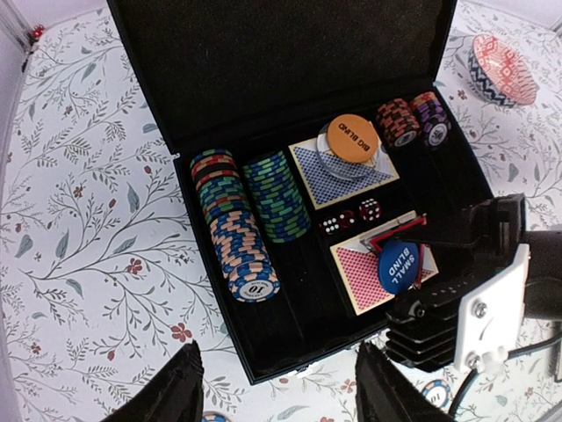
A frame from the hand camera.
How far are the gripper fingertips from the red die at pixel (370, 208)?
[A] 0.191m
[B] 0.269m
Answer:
[A]
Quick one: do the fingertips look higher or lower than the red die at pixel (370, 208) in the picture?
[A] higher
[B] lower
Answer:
[B]
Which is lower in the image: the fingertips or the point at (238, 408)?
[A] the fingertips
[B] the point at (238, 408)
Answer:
[B]
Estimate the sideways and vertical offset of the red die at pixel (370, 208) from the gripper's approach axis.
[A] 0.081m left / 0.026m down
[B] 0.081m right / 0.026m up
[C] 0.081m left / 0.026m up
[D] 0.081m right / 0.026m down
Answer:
[D]
